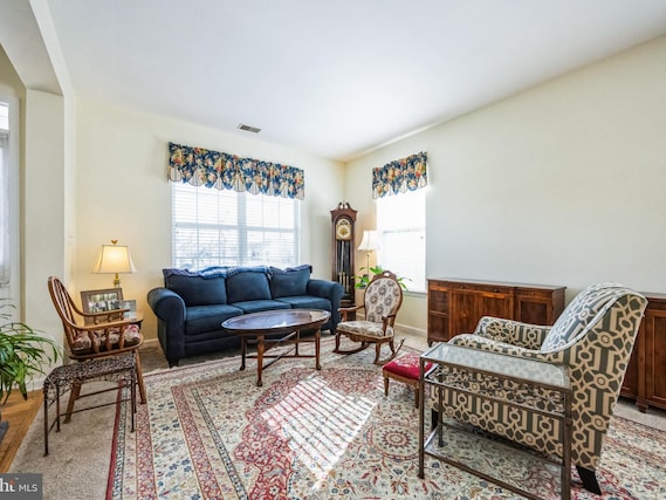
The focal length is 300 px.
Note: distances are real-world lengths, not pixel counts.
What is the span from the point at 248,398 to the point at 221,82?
295 centimetres

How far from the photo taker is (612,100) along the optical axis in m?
2.57

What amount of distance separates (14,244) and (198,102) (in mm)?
2179

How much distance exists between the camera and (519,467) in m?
1.56

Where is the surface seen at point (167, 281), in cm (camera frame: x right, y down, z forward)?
(-200, 38, 365)

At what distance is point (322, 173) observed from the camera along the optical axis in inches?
208

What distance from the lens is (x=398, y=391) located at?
7.92ft

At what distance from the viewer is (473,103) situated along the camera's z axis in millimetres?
3391

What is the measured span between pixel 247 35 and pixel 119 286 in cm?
307

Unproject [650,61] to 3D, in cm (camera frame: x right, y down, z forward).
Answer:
(256, -152, 238)

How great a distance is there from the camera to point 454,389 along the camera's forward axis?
4.66 feet

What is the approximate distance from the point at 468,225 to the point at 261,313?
265 cm

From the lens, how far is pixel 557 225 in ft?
9.52

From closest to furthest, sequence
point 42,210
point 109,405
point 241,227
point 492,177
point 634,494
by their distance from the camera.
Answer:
point 634,494 < point 109,405 < point 42,210 < point 492,177 < point 241,227

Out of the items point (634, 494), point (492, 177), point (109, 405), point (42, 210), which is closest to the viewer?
point (634, 494)

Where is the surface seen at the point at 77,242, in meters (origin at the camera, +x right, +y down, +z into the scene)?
(-2.86, -0.08, 3.39)

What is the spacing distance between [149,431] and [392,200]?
399 cm

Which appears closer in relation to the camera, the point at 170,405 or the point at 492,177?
the point at 170,405

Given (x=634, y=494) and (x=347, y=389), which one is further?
(x=347, y=389)

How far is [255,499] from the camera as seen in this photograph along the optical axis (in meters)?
1.39

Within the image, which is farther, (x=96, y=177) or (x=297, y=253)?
(x=297, y=253)

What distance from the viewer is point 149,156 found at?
3.80 metres

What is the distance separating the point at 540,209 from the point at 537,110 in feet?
3.29
